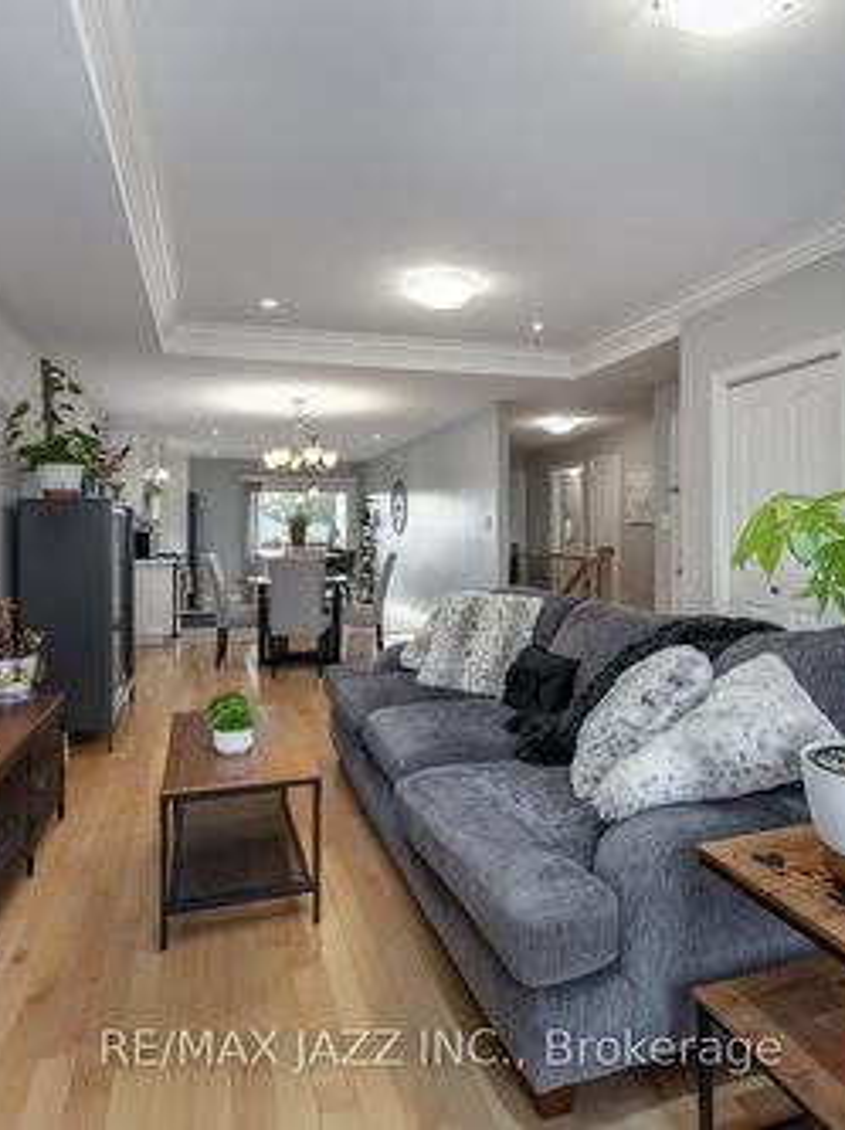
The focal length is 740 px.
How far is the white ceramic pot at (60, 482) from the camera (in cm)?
410.2
